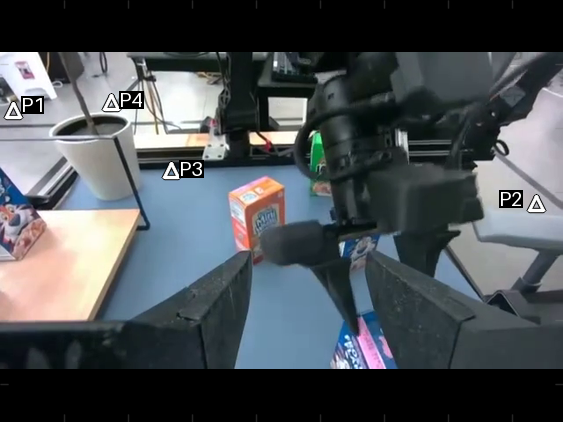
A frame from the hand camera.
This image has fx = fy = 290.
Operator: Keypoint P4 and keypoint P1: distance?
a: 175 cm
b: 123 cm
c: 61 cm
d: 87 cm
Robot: d
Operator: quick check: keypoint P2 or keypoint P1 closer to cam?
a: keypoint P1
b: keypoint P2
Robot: b
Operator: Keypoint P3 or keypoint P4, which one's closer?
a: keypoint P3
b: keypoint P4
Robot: a
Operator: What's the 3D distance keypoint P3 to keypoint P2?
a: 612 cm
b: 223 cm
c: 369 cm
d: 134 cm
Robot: b
